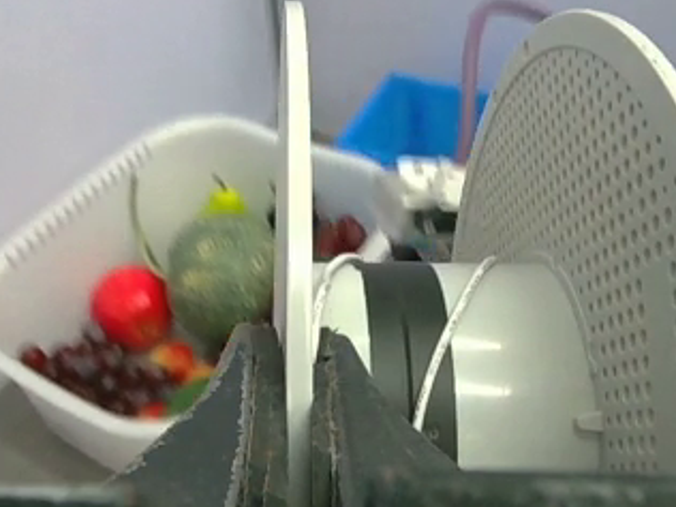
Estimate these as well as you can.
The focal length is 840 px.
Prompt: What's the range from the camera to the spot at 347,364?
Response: 12.1 cm.

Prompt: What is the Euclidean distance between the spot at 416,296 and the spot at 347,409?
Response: 7.5 cm.

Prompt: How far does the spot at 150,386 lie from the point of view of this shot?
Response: 69.4 cm.

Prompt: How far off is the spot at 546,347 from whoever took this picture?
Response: 16.8 cm.

